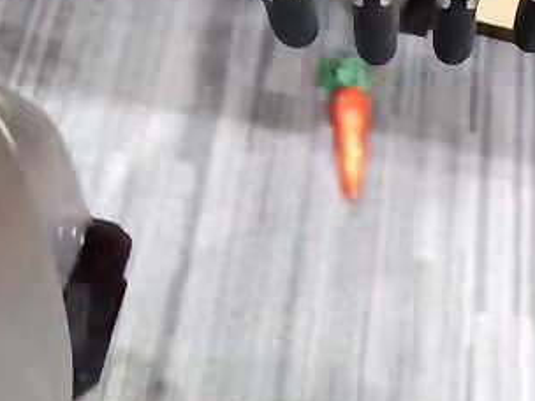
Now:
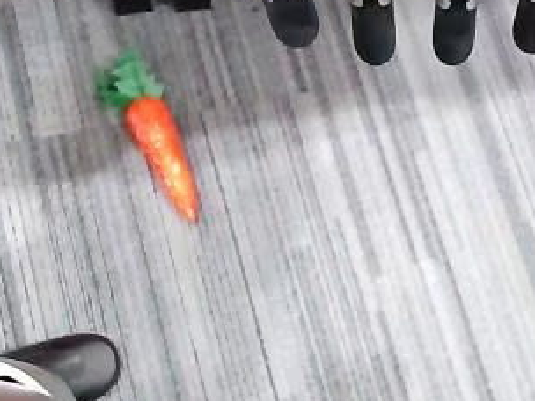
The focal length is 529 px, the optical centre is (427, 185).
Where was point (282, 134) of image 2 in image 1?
[443, 158]
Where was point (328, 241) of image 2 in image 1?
[447, 264]
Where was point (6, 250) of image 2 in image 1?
[208, 165]
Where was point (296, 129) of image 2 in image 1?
[456, 158]
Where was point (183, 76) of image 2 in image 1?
[385, 83]
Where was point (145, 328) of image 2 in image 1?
[283, 272]
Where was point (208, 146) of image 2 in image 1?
[383, 145]
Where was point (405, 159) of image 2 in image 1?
out of view
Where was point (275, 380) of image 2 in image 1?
[365, 364]
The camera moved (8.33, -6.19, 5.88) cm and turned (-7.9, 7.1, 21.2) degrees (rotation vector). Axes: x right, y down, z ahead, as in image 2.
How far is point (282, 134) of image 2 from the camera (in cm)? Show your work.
Same point in image 1: (443, 158)
Lens distortion: small
Without the rotation = (443, 158) rotated by (7.9, -7.1, -21.2) degrees = (354, 93)
Shift in x = 354 - 282 = 72 px
Pixels from centre = 354 - 427 = -73 px
Depth = (focal length × move right - pixels from centre × move ahead) / shift = (529 × 8.33 - (-73) × 5.88) / 72 = (4406.57 - (-429.24)) / 72 = 4835.81 / 72 = 67.2 cm
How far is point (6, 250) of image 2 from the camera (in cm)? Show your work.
Same point in image 1: (208, 165)
Lens distortion: small
Without the rotation = (208, 165) rotated by (7.9, -7.1, -21.2) degrees = (121, 188)
Shift in x = 121 - 6 = 115 px
Pixels from centre = 121 - 427 = -306 px
Depth = (focal length × move right - pixels from centre × move ahead) / shift = (529 × 8.33 - (-306) × 5.88) / 115 = (4406.57 - (-1799.28)) / 115 = 6205.85 / 115 = 54.0 cm
